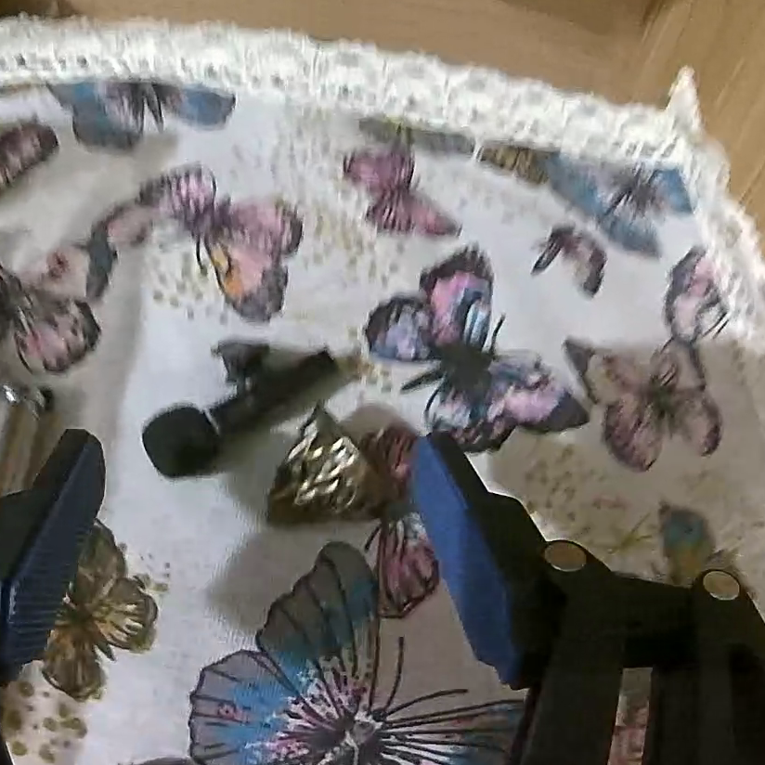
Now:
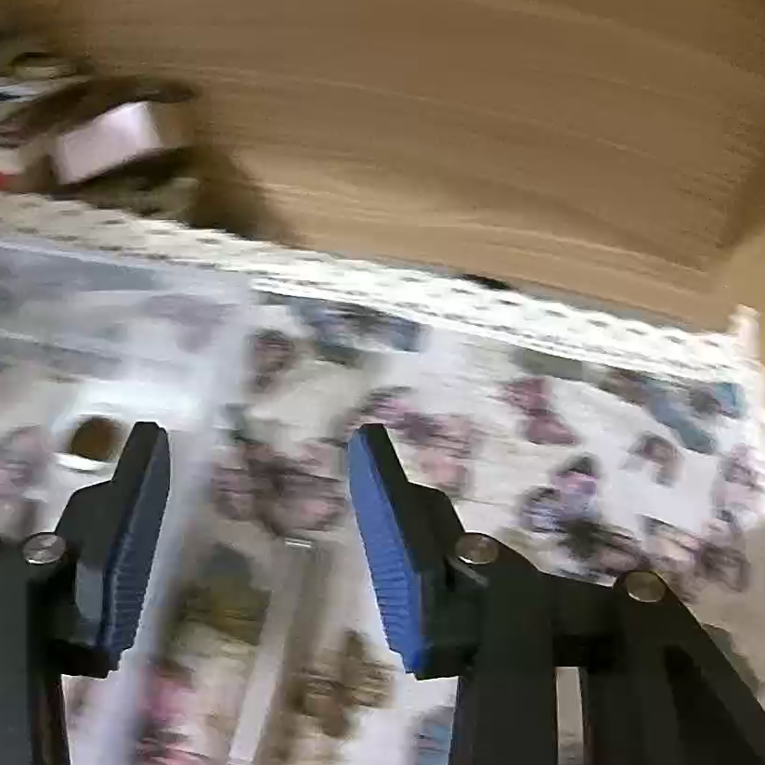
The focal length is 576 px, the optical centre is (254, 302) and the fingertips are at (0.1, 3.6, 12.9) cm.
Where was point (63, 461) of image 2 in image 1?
out of view
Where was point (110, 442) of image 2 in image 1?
out of view
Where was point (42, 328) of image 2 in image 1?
out of view
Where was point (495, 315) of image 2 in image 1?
[333, 78]
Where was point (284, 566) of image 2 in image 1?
[2, 429]
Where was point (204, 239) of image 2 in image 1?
out of view
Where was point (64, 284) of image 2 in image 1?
out of view
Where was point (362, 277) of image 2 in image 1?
[148, 44]
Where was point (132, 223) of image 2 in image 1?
out of view
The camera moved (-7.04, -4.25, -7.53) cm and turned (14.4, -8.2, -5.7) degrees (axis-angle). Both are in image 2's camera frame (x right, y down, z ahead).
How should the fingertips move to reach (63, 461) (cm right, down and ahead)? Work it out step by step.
Match in image 1: out of view, so can't triangulate
Depth by eye ≈ 22.1 cm
Right of the camera ≈ -7.8 cm
Down from the camera ≈ 6.5 cm
From the fingertips = (right, down, depth) − fingertips = (-7.8, 6.5, 22.1) − (0.1, 3.6, 12.9) = (-7.9, 2.9, 9.2) cm
Is that point where the fingertips would close? no
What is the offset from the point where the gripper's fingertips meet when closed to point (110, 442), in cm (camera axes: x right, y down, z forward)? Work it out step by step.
Match in image 1: out of view, so can't triangulate
Depth by eye ≈ 23.1 cm
Right of the camera ≈ -6.1 cm
Down from the camera ≈ 5.8 cm
From the fingertips = (right, down, depth) − fingertips = (-6.1, 5.8, 23.1) − (0.1, 3.6, 12.9) = (-6.2, 2.2, 10.2) cm
Is that point where the fingertips would close? no
